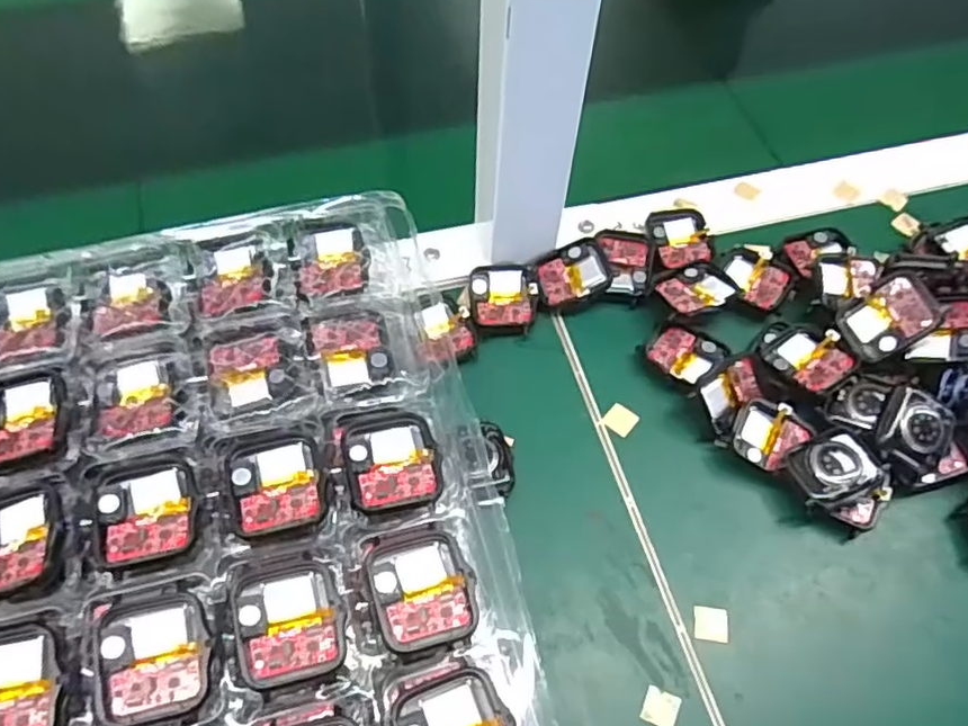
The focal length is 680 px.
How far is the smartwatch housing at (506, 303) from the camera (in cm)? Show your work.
Edge pixels: (467, 298), (538, 298)
Physical size ≈ 4.1 cm
Size in the image = 538 - 467 = 71 px
Depth = focal length × physical size / size in the image = 680 × 4.1 / 71 = 39.3 cm
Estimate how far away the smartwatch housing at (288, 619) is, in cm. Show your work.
Edge pixels: (278, 570), (301, 681)
Physical size ≈ 4.2 cm
Size in the image = √((301 - 278)² + (681 - 570)²) = 113 px
Depth = focal length × physical size / size in the image = 680 × 4.2 / 113 = 25.3 cm
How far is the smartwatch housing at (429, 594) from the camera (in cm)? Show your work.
Edge pixels: (407, 540), (438, 646)
Physical size ≈ 4.2 cm
Size in the image = √((438 - 407)² + (646 - 540)²) = 110 px
Depth = focal length × physical size / size in the image = 680 × 4.2 / 110 = 26.0 cm
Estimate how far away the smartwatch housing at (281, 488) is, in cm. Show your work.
Edge pixels: (232, 497), (321, 478)
Physical size ≈ 3.7 cm
Size in the image = √((321 - 232)² + (497 - 478)²) = 91 px
Depth = focal length × physical size / size in the image = 680 × 3.7 / 91 = 27.6 cm
